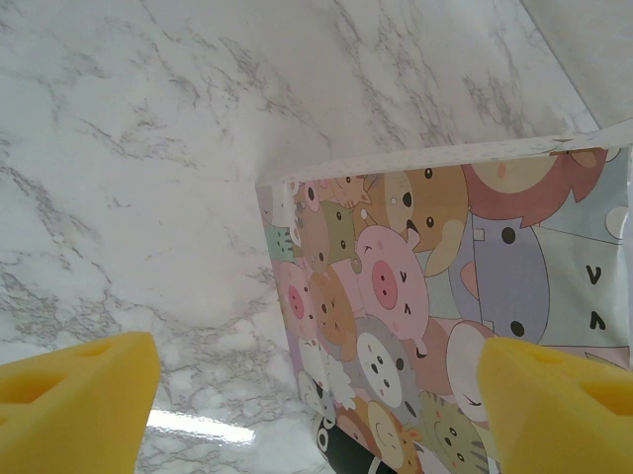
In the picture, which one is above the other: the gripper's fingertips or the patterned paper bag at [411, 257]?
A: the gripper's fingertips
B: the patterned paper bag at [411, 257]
B
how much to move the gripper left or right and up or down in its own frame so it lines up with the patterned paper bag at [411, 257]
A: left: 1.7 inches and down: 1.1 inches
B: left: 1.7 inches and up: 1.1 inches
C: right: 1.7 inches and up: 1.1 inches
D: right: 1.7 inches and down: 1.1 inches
D
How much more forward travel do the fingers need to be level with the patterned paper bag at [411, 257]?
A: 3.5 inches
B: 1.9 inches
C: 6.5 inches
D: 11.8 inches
A
